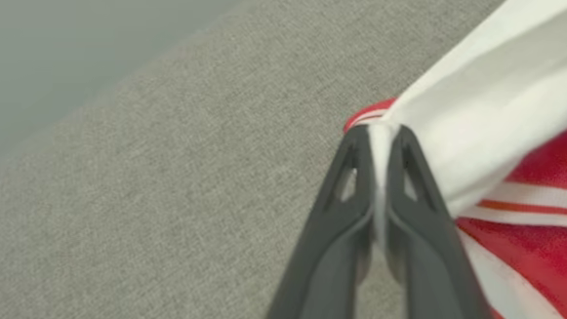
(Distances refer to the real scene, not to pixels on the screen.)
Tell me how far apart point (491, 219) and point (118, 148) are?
200mm

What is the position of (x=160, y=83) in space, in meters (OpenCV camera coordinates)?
(-0.073, -0.047, 0.302)

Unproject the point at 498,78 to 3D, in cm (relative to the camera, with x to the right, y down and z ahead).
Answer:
(6.1, -2.3, 12.8)

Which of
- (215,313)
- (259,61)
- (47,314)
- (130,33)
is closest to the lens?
(215,313)

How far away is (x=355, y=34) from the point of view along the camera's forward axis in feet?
0.796

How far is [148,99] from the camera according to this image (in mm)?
297

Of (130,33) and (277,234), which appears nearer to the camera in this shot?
(277,234)

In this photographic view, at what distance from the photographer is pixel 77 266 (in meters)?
0.244

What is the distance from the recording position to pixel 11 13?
543 mm

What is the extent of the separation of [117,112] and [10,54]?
1.160 feet

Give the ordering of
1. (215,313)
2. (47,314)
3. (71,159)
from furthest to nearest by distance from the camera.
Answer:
(71,159) > (47,314) > (215,313)

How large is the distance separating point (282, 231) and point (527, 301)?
0.318ft

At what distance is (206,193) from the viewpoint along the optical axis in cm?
23.1

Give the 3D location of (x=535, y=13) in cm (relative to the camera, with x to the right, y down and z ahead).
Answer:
(7.2, -4.2, 12.5)

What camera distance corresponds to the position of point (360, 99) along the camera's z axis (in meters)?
0.219

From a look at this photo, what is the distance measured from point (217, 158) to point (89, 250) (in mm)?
73

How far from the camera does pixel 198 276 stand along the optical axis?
0.692ft

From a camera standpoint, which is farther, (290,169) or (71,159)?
(71,159)

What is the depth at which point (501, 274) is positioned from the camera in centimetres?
15.6

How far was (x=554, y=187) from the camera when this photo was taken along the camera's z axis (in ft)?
0.524

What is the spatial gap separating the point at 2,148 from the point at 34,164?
39.9 centimetres

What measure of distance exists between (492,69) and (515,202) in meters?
0.060

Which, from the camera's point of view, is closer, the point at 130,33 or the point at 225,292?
the point at 225,292
